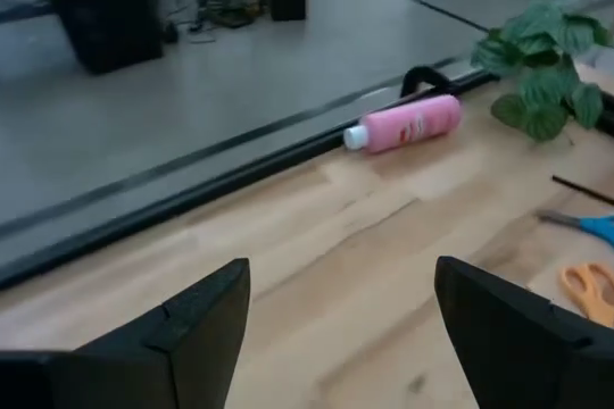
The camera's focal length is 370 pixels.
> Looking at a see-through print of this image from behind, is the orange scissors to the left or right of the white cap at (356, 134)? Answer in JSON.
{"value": "left"}
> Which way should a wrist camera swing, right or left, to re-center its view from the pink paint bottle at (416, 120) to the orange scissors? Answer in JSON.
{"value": "right"}
